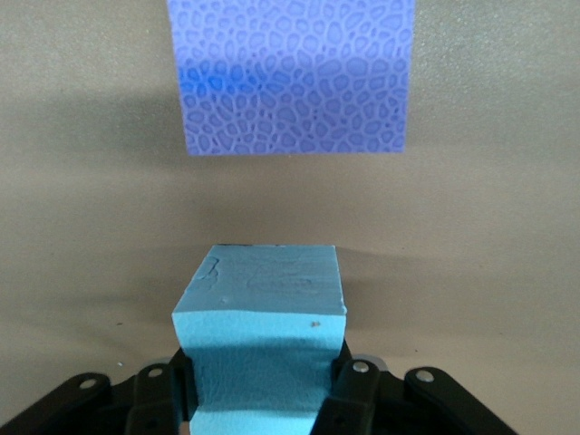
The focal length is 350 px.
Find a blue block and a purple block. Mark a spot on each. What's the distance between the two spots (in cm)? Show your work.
Blue block: pixel (262, 344), depth ≈ 12.3 cm
Purple block: pixel (290, 77), depth ≈ 12.5 cm
Gap across the image ≈ 9.5 cm
Depth gap = 12.5 - 12.3 = 0.2 cm
Total distance = √(gap across the image² + depth gap²) = √(9.5² + 0.2²) = 9.5 cm
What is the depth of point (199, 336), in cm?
12.4
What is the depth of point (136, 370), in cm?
20.0
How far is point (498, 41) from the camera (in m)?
0.129
